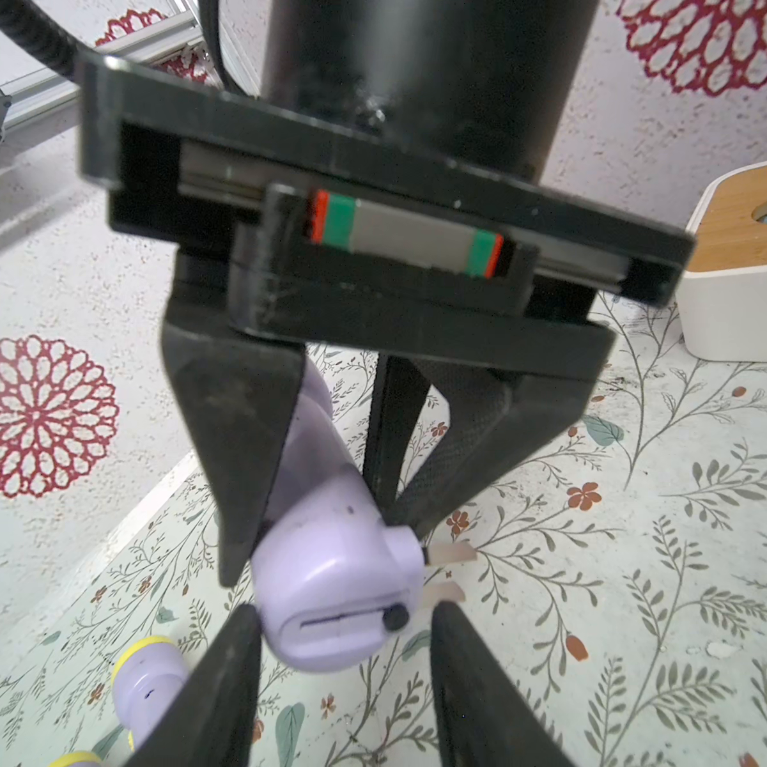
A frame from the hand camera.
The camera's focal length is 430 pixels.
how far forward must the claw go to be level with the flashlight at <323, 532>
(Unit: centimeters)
Roughly 0.7 centimeters.
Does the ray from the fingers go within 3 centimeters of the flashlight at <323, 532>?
Yep.
